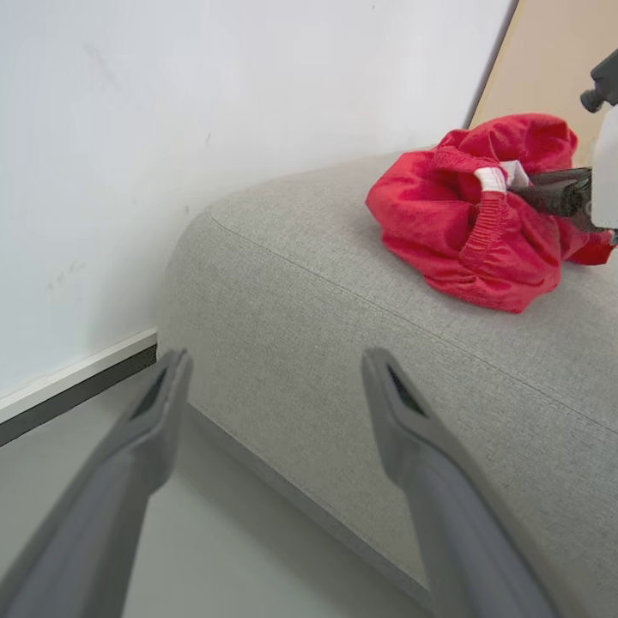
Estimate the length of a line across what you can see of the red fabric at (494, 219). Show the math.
Actual size ~ 15.9 cm
Endpoints: (452, 131), (532, 299)
Size in pixels = sqrt((532 - 452)**2 + (299 - 131)**2) = 186 px
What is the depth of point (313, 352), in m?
0.368
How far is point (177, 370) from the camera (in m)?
0.095
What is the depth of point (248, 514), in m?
0.523
